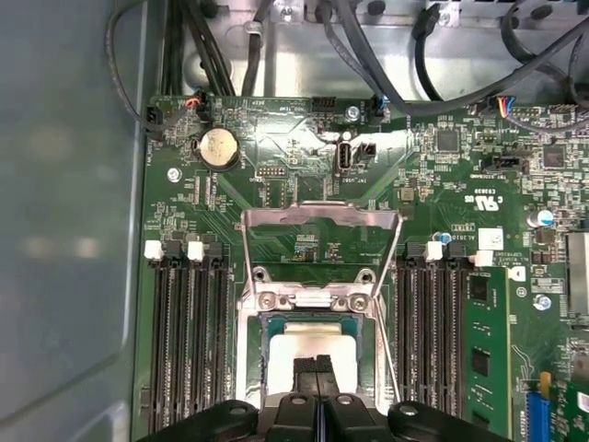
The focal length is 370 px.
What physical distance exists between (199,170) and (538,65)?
183mm

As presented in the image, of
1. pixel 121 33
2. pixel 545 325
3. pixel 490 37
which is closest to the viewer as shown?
pixel 121 33

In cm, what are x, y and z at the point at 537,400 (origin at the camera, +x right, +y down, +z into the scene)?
(12.1, 8.7, 17.9)

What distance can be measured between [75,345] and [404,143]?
0.18 meters

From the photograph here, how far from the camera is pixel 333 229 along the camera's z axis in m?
0.19

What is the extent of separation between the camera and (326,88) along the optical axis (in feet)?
0.70

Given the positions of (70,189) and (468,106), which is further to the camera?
(468,106)

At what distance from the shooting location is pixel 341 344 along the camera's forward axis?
0.18 m

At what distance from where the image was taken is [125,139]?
17.8cm

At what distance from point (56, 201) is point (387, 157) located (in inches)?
6.03

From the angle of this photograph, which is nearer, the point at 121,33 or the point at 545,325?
the point at 121,33

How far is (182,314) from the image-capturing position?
0.18 metres

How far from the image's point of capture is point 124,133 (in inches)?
6.95

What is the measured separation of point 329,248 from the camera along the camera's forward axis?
191 mm

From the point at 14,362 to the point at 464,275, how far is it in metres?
0.19

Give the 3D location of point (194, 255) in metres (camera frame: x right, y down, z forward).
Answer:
(-0.046, 0.014, 0.172)

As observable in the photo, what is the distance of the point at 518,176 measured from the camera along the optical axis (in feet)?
0.64
